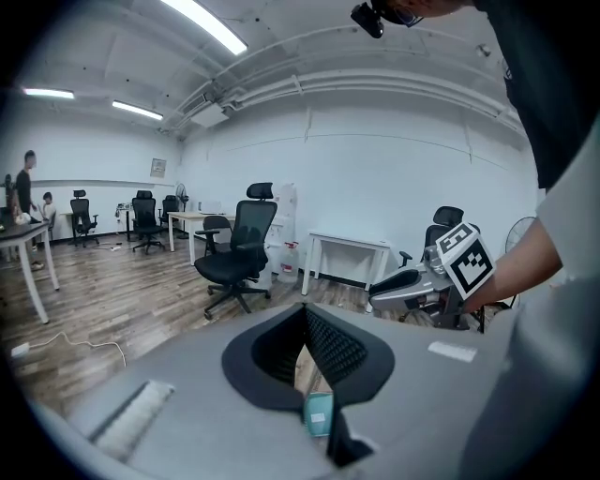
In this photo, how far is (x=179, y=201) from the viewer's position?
9.520 ft

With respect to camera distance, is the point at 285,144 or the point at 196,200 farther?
the point at 196,200

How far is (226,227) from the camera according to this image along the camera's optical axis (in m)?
1.84

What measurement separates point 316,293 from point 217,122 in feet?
12.48

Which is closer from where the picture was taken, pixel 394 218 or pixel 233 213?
pixel 394 218

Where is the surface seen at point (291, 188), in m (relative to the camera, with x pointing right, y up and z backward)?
(-0.145, 0.690, -1.928)

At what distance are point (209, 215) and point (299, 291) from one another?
1.93m

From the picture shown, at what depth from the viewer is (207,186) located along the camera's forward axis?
2773 millimetres

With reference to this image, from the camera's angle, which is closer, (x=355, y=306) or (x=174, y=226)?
(x=355, y=306)

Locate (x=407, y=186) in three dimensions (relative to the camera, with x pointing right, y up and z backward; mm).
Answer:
(1346, 658, -1494)

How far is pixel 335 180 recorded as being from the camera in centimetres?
182.0

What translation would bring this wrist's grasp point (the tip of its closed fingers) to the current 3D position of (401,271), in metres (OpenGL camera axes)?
(0.181, -0.010, -0.120)

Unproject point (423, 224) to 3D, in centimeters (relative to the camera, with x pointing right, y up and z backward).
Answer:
(155.8, 16.9, -147.7)

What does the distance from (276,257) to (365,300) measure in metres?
1.30

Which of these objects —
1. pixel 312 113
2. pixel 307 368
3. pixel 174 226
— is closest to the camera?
pixel 307 368

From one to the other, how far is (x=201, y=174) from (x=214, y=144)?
30.86 inches

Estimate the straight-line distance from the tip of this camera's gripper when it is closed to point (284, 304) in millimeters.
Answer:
1410

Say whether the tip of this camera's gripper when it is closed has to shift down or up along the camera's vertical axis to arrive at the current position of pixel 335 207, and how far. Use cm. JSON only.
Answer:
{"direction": "up", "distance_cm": 46.3}

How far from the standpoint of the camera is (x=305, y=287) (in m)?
1.55

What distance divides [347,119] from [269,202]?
170.9cm

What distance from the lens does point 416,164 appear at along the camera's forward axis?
140.4 cm

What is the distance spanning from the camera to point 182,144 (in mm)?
3124

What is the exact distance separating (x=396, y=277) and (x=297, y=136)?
7.807ft

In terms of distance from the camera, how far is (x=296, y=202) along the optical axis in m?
2.06

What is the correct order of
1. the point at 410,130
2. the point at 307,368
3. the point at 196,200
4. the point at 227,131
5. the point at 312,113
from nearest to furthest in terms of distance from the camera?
the point at 307,368, the point at 410,130, the point at 312,113, the point at 227,131, the point at 196,200

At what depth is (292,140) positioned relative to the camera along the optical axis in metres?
1.96

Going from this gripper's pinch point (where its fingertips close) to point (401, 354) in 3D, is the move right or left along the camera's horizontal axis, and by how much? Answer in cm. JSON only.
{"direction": "right", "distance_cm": 4.2}
